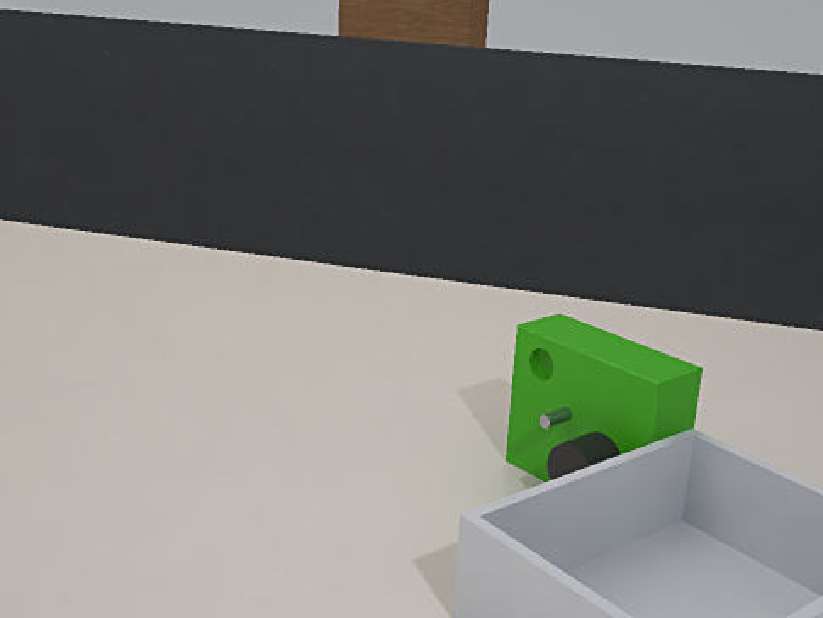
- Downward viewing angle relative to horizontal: 19 deg
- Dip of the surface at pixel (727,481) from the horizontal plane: 90 deg
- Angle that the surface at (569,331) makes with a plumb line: 90 deg
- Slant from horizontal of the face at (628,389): 90 deg
